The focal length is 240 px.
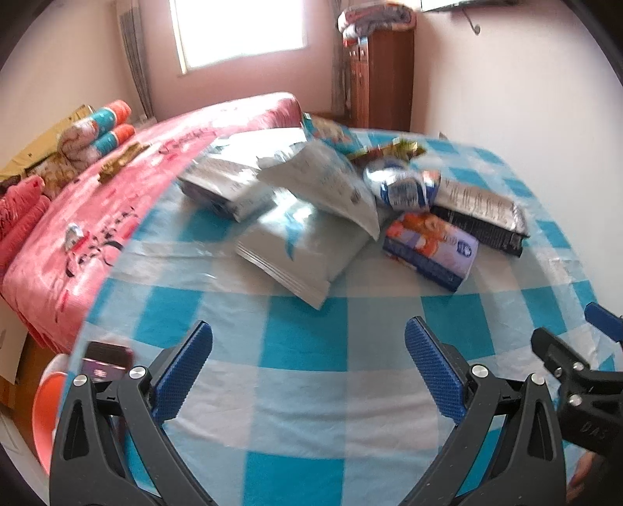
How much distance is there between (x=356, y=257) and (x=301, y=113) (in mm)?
1683

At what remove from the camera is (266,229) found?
18.9cm

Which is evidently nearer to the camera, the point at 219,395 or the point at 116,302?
the point at 219,395

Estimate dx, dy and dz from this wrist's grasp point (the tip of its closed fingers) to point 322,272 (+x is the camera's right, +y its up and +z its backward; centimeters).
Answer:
(1.1, 2.2, -3.3)

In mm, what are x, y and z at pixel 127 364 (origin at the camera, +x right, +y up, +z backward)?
(-135, -83, -126)

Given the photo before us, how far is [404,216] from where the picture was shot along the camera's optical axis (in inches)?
7.45

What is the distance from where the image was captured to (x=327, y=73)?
1.975m

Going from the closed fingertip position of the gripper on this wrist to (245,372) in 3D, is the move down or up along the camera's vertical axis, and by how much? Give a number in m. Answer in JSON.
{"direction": "down", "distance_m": 0.041}

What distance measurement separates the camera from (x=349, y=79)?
1.881 m

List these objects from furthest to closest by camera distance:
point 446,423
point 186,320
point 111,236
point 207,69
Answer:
point 207,69, point 111,236, point 186,320, point 446,423

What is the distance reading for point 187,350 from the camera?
8.3 centimetres

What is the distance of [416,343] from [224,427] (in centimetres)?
12.0

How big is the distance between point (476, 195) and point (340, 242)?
169 millimetres

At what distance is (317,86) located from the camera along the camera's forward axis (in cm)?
209.4

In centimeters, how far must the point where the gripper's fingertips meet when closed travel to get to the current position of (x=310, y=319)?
3.2

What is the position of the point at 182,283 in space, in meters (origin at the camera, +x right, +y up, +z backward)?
(-0.108, -0.025, -0.186)

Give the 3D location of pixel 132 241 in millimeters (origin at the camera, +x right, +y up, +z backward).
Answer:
(-205, 15, -225)

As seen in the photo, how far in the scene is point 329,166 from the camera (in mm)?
170

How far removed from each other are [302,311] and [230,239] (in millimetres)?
104

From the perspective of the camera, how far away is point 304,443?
0.104 meters

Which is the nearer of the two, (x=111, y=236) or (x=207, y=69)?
(x=111, y=236)

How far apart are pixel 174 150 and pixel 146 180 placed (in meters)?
0.223

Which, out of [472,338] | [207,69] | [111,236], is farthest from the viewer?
[207,69]

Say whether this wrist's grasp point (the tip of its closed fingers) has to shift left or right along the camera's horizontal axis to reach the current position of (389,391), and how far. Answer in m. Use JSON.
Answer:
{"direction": "right", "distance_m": 0.050}

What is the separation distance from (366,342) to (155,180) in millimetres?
731

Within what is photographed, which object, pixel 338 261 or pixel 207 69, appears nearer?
pixel 338 261

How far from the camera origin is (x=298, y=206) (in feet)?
0.692
